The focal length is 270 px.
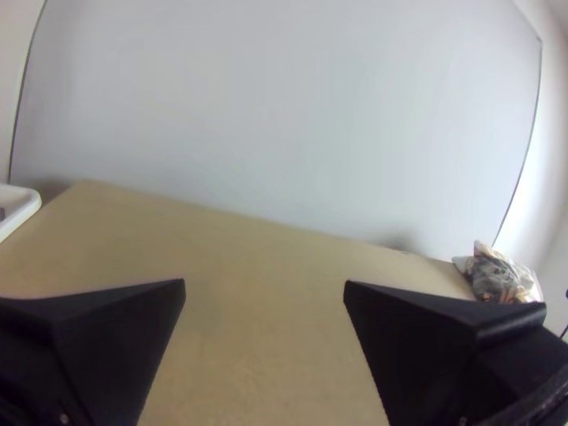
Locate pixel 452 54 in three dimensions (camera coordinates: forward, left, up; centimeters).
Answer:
(64.3, -55.4, 50.8)

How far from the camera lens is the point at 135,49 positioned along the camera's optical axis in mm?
496

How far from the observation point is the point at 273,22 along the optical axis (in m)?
0.54

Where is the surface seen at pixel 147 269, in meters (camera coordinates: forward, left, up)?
(0.296, 0.165, -0.069)

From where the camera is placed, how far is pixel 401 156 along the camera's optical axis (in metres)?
0.74

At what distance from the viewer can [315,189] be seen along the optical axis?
0.72m

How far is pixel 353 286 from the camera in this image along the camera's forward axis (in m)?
0.10

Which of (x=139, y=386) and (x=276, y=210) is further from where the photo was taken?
(x=276, y=210)

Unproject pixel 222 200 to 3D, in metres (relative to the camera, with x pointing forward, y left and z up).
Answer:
(0.682, 0.155, 0.032)

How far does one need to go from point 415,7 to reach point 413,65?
20.3 centimetres

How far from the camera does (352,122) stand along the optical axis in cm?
67.4

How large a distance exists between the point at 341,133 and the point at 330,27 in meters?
0.29

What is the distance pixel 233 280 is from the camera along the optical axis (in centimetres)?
34.4

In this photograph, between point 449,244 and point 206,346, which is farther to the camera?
point 449,244

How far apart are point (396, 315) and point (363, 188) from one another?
712 millimetres

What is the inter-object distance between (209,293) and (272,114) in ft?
1.54

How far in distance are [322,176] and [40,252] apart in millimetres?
640

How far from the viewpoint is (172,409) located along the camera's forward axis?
5.91 inches

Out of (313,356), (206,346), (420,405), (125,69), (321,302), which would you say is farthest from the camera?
(125,69)

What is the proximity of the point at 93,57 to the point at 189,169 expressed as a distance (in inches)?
15.98

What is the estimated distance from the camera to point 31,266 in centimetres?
20.3

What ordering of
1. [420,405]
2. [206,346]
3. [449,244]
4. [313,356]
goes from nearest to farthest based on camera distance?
1. [420,405]
2. [206,346]
3. [313,356]
4. [449,244]
